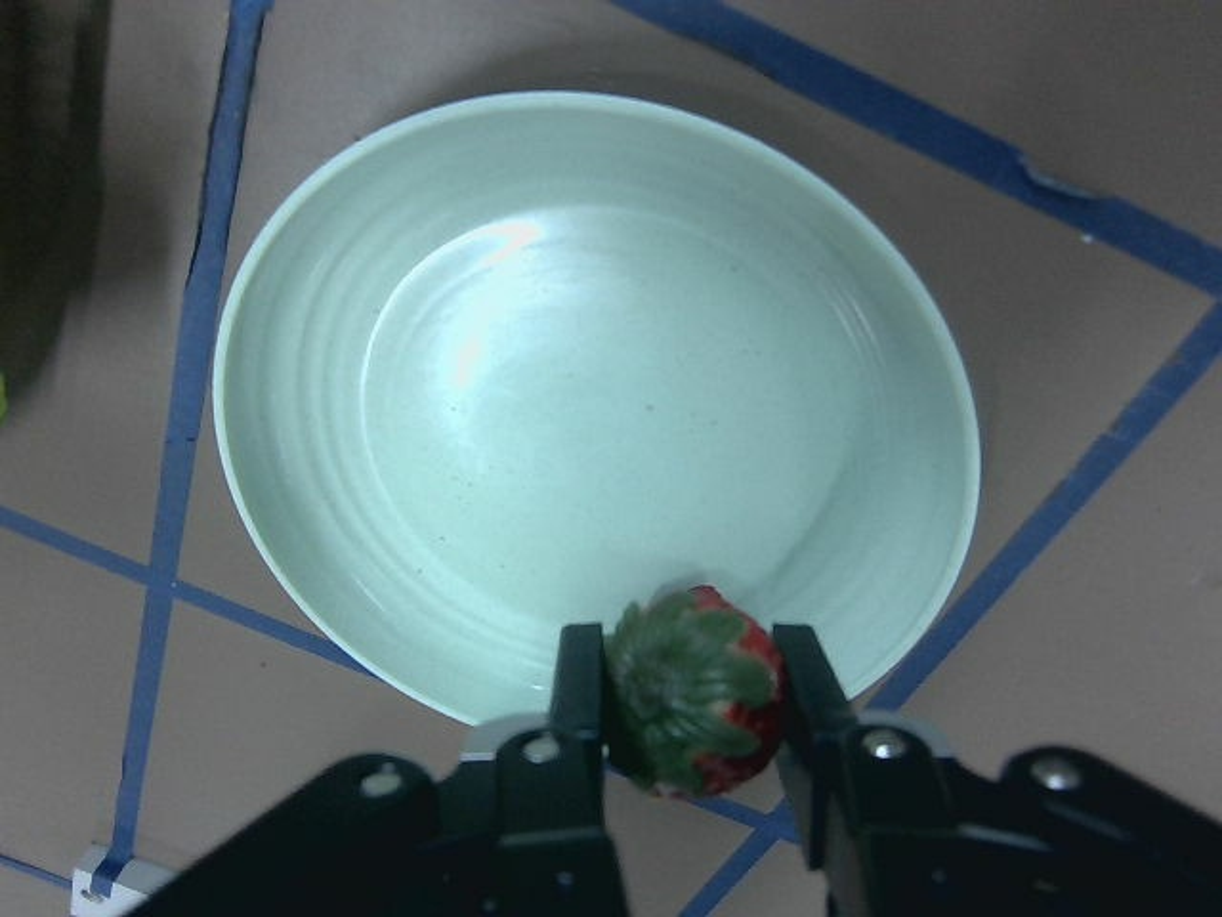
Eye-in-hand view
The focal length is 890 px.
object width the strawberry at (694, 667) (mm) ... 25
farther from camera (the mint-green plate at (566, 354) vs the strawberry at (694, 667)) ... mint-green plate
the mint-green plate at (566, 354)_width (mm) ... 188
